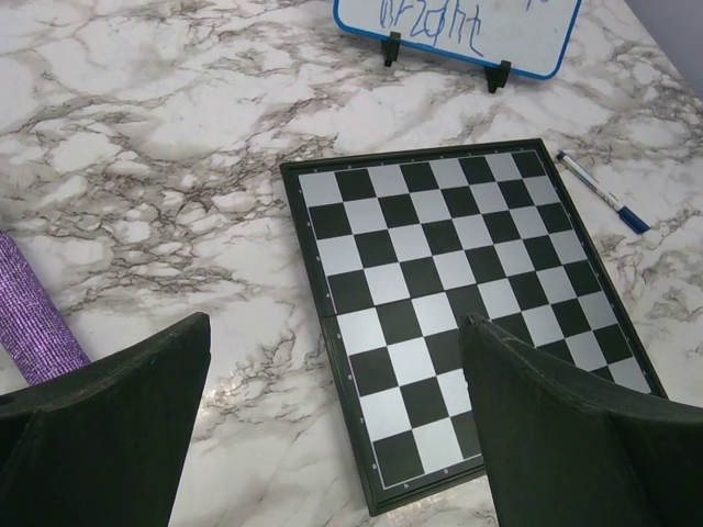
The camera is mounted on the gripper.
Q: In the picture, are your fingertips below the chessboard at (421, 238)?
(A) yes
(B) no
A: A
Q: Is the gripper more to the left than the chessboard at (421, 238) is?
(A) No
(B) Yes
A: B
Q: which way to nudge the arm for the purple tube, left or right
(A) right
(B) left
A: B
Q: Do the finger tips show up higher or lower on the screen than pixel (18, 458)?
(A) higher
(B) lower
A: A
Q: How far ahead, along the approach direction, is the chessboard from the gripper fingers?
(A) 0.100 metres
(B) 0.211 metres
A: B
